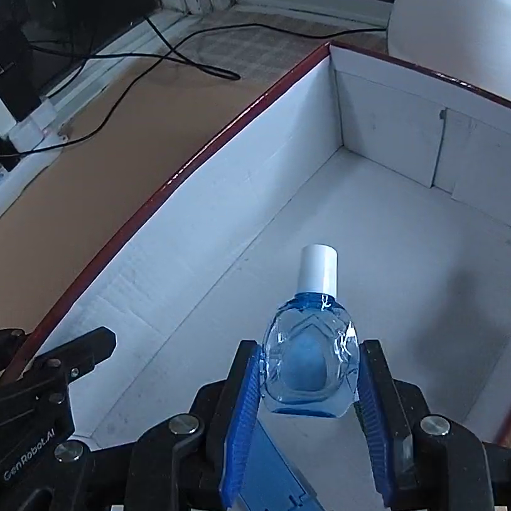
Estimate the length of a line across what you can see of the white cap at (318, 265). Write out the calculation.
Physical size ≈ 1.7 cm
Endpoints: (316, 292), (321, 244)
Apparent size = √((321 − 316)² + (292 − 244)²) = 48 px
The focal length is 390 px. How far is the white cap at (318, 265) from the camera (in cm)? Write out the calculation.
Depth = focal length × physical size ÷ apparent size = 390 × 1.7 ÷ 48 = 13.8 cm
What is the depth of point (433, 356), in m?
0.218
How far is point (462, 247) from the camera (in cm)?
25.2
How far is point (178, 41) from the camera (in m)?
0.468
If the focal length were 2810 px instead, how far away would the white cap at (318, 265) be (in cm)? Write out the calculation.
Depth = focal length × physical size ÷ apparent size = 2810 × 1.7 ÷ 48 = 99.5 cm
